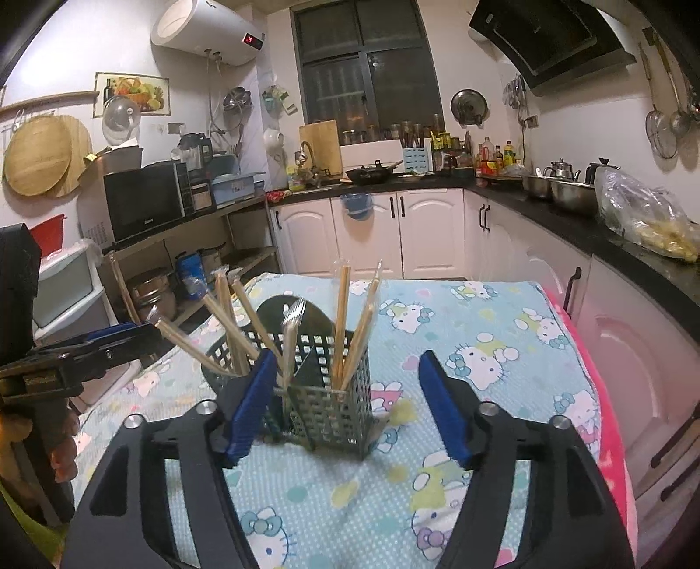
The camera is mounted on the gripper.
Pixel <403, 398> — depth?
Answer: Pixel <403, 398> sits about 32.4 centimetres away.
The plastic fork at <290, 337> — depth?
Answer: The plastic fork at <290, 337> sits about 20.0 centimetres away.
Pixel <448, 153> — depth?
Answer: Pixel <448, 153> sits about 172.5 centimetres away.
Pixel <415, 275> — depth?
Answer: Pixel <415, 275> sits about 173.8 centimetres away.
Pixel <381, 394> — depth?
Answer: Pixel <381, 394> sits about 33.8 centimetres away.
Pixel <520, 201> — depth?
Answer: Pixel <520, 201> sits about 64.3 centimetres away.
